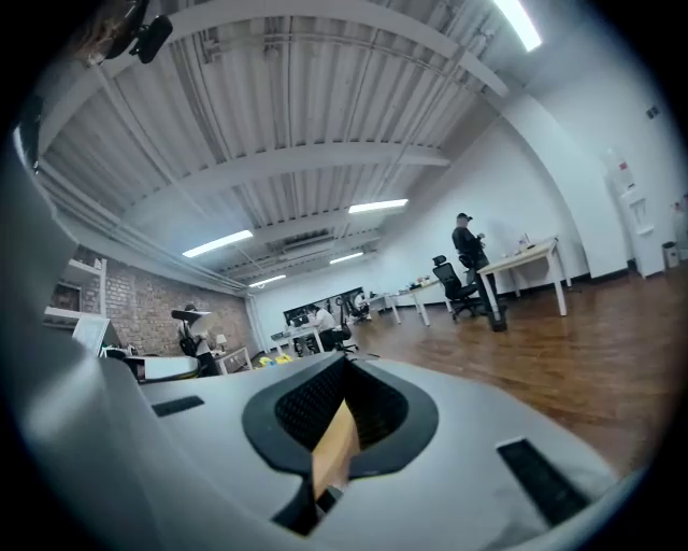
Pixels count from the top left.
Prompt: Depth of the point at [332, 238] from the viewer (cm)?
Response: 419.8 cm

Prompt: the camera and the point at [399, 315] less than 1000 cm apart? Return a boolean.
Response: true

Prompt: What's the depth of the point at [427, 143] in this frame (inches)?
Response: 83.8 in

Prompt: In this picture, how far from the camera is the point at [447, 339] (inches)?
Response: 74.5 in

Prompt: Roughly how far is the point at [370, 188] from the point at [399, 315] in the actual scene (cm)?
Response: 351.8 cm

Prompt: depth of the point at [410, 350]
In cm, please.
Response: 209.5 cm

